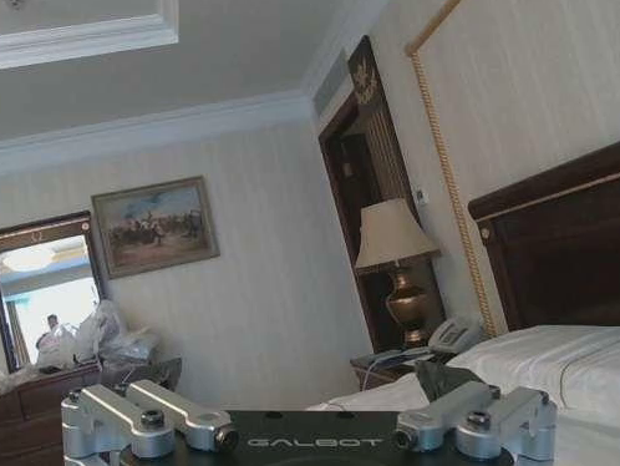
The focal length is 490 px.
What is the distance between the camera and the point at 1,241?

approximately 3.1 m

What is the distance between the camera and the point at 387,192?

approximately 2.9 m

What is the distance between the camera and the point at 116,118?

approximately 3.4 m

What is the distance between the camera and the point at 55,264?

approximately 3.2 m

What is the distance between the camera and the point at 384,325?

approximately 3.6 m

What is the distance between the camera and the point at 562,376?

approximately 1.3 m

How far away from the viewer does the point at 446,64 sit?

approximately 2.1 m

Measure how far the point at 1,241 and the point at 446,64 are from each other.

approximately 2.9 m

